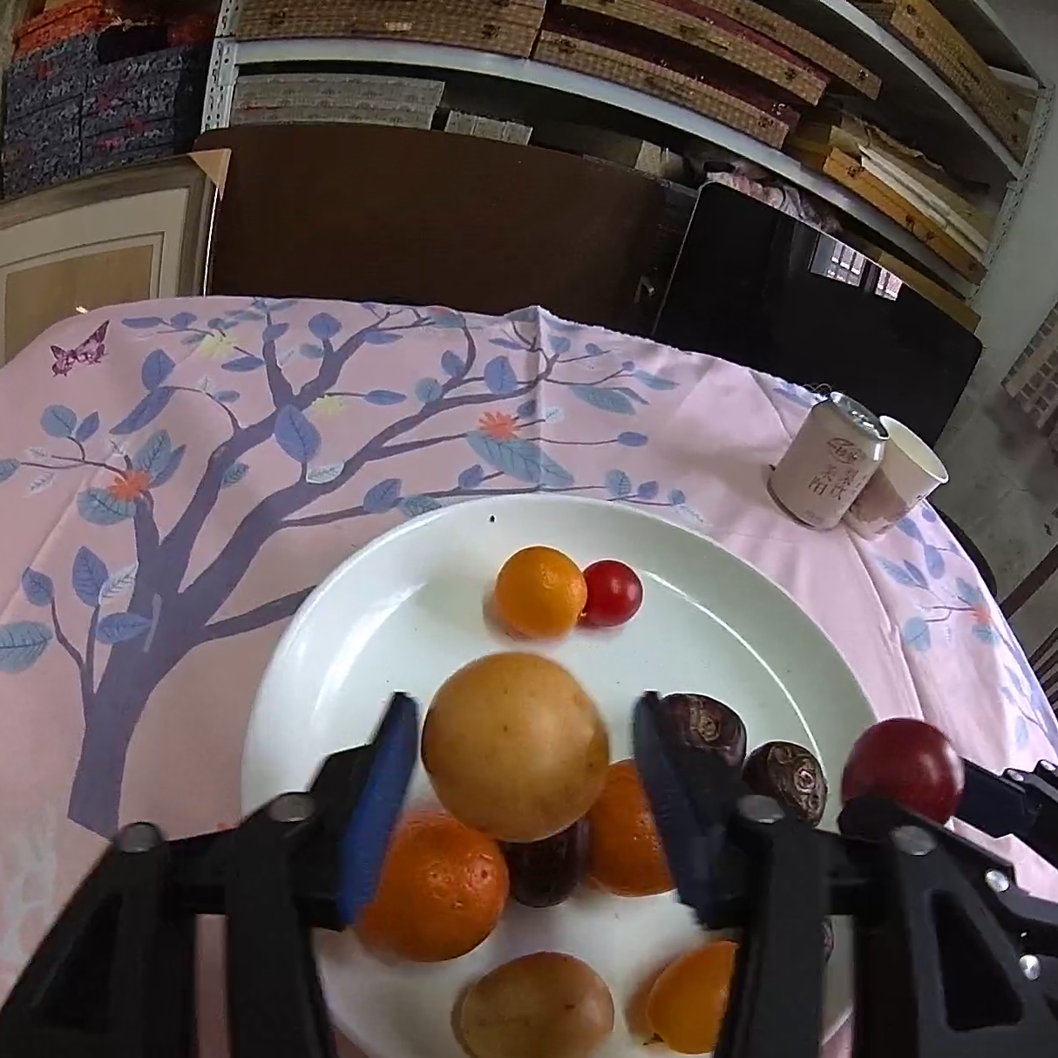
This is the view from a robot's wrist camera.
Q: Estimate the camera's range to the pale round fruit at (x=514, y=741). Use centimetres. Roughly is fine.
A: roughly 10 centimetres
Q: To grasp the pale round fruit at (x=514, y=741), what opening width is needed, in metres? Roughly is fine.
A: roughly 0.04 metres
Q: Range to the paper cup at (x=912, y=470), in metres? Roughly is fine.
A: roughly 0.32 metres
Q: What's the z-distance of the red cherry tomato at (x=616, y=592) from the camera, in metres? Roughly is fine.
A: roughly 0.23 metres
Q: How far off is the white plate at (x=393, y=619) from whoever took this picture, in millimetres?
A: roughly 202 millimetres
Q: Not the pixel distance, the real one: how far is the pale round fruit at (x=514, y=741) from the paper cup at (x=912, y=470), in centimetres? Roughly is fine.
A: roughly 38 centimetres
